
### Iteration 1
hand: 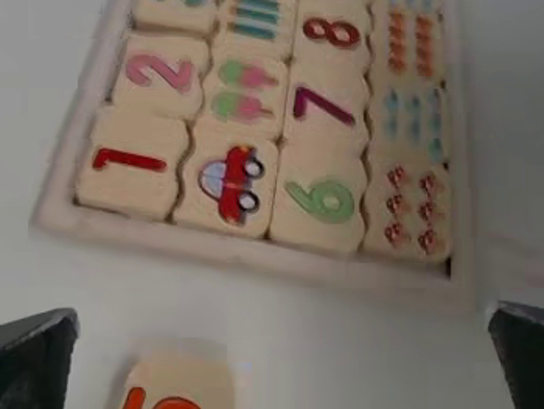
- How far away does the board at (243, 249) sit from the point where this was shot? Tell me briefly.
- Somewhere near 175mm.
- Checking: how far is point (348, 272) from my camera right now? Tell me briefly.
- Around 179mm.
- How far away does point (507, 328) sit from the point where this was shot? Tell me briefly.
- Maybe 99mm.

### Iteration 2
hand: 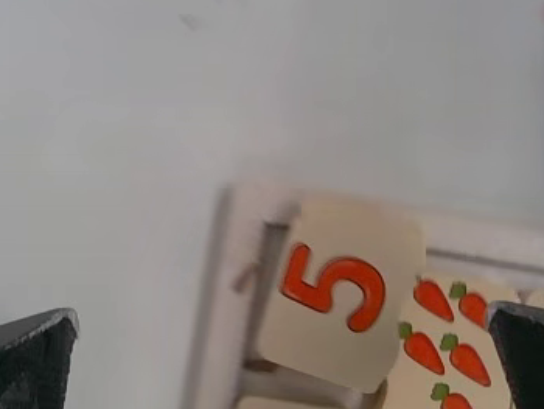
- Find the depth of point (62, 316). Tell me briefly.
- Roughly 92mm.
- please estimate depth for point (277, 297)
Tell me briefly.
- Maybe 129mm.
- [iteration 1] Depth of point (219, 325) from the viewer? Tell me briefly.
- The depth is 164mm.
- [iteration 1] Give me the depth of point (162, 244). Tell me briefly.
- Somewhere near 171mm.
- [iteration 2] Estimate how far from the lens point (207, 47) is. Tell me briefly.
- About 142mm.
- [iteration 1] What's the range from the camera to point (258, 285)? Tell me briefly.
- About 173mm.
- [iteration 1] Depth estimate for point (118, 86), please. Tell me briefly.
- 194mm.
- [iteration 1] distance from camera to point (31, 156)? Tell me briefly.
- The camera is 178mm from point (31, 156).
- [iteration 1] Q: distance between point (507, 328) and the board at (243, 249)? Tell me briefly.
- Just about 89mm.
